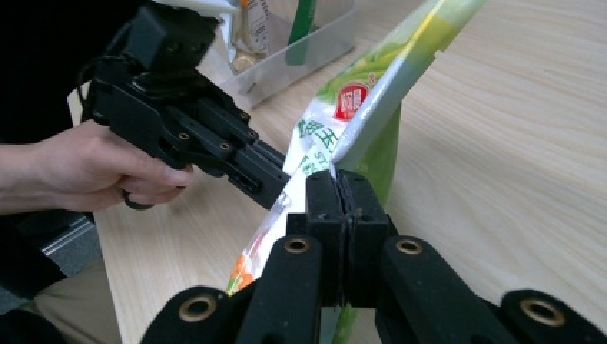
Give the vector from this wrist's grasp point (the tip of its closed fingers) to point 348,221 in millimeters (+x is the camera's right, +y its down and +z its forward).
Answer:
(2, 6, -36)

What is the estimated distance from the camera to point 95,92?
0.181m

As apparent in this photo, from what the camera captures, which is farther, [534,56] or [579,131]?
[534,56]

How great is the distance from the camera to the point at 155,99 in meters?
0.181

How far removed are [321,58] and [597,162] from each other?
0.267 m

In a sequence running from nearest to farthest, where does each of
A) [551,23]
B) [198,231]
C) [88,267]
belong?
[198,231], [551,23], [88,267]

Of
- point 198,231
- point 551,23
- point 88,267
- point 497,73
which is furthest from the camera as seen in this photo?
point 88,267

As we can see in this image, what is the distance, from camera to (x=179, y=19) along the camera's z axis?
0.181 metres

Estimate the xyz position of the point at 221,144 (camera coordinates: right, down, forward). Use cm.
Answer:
(-4.8, -1.6, 18.3)

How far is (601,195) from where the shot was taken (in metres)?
0.206

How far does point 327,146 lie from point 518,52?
0.301 m

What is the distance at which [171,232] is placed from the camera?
0.275 meters

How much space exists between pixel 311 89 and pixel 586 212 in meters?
0.263

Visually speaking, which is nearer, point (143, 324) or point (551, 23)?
point (143, 324)

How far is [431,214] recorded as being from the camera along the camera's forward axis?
0.744ft

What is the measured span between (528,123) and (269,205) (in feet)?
0.738

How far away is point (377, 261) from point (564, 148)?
244 mm

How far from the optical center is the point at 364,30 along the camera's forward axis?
0.407m

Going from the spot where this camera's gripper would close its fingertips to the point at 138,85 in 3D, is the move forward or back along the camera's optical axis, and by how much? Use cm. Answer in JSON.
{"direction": "forward", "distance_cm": 6.8}

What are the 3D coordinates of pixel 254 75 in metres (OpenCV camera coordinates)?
(-0.051, -0.100, 0.324)

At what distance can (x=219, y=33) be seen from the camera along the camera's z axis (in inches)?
16.18

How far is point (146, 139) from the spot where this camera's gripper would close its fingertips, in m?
0.124

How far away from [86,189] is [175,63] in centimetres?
10.8

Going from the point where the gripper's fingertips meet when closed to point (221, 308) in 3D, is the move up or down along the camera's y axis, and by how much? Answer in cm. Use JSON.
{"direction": "down", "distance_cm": 1.7}

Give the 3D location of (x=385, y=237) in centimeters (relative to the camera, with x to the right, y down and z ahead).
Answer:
(1.9, 1.5, 7.2)

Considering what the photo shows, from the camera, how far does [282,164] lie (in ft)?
0.610

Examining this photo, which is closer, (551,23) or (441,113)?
(441,113)
